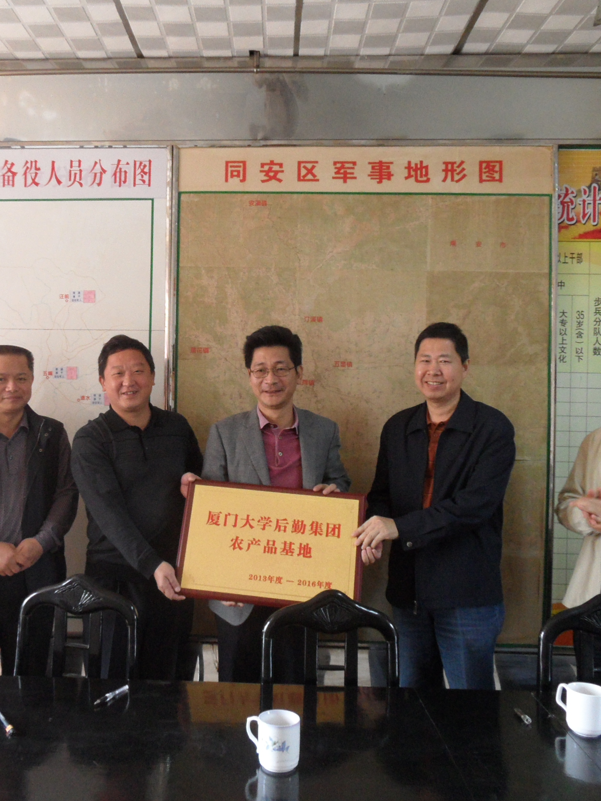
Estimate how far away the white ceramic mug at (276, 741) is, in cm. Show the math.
Edge pixels: (275, 708), (275, 773)
Physical size ≈ 12.2 cm
Apparent size = 773 - 708 = 65 px
Focal length ≈ 760 px
Depth = focal length * physical size / apparent size = 760 * 12.2 / 65 = 142.6 cm
